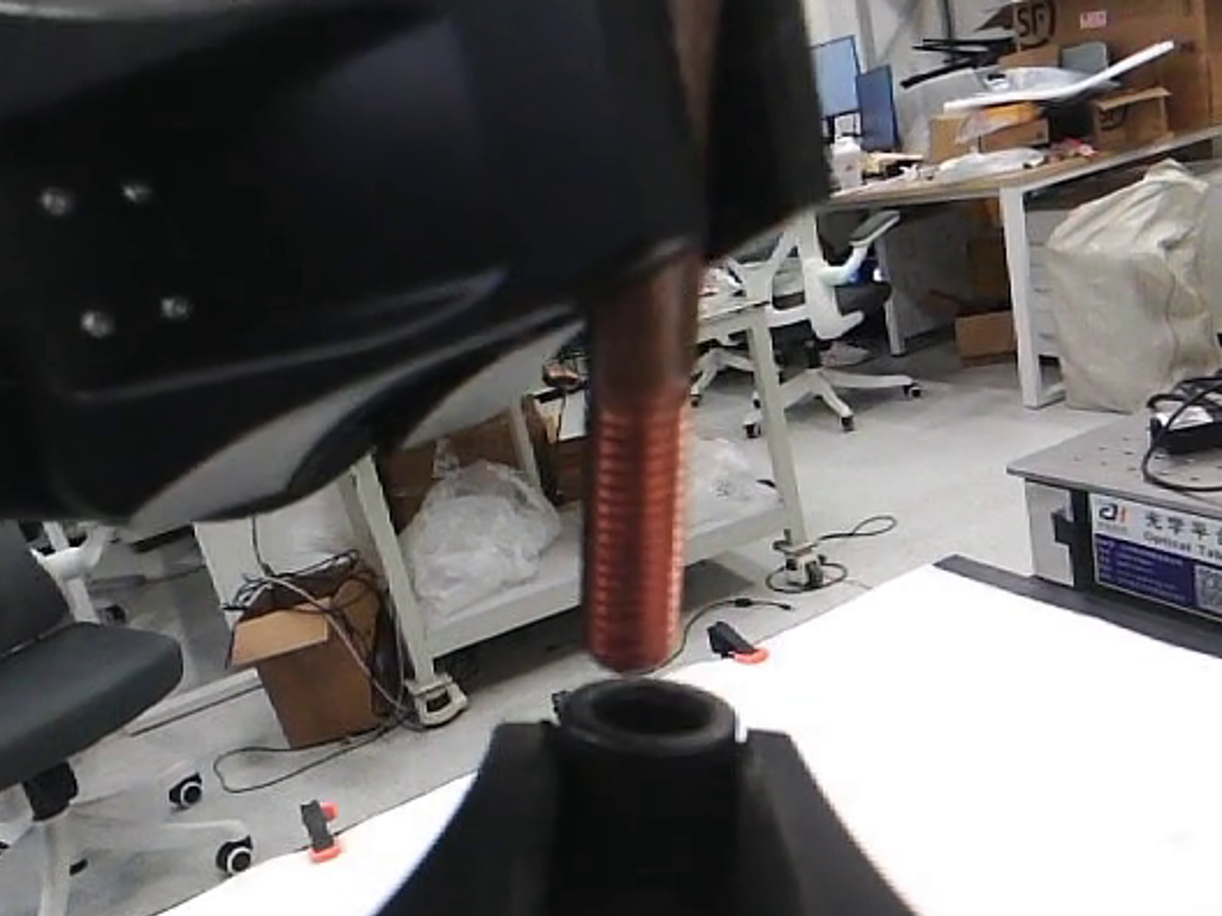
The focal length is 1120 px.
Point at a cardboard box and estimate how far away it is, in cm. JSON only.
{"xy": [1128, 121], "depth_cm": 414.9}
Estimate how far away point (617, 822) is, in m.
0.106
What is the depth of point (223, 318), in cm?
10.4
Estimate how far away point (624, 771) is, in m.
0.105
